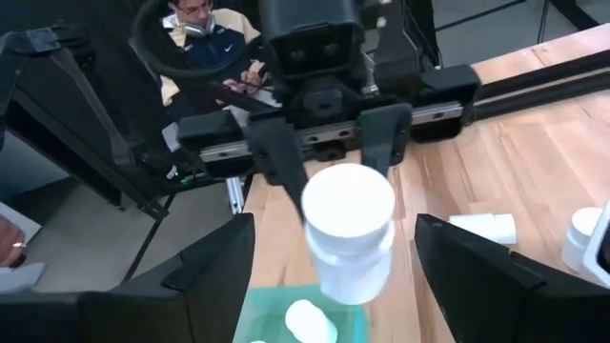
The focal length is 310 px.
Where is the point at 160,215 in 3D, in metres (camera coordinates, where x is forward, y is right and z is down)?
(2.352, -1.149, 0.336)

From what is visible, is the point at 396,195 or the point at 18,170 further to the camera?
the point at 18,170

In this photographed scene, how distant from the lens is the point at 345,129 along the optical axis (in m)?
0.199

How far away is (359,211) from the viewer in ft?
0.384

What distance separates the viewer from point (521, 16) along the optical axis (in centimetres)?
218.6

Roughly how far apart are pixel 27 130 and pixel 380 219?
9.103 feet

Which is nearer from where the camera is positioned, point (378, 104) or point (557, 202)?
point (378, 104)

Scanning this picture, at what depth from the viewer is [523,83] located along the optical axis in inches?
20.94

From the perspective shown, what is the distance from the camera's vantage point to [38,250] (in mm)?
2671

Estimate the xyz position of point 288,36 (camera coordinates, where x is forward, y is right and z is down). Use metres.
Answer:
(0.148, -0.011, -0.065)

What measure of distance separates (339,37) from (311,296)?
315mm

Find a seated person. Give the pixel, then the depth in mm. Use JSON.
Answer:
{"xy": [214, 43], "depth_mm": 1607}

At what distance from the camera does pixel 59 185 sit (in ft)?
11.576

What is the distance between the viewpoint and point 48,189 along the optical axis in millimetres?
3589

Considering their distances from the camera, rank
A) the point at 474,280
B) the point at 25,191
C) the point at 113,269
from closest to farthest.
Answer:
the point at 474,280
the point at 113,269
the point at 25,191

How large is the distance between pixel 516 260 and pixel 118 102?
774 millimetres

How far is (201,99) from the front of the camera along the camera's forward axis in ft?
1.869

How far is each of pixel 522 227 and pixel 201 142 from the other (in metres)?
0.396
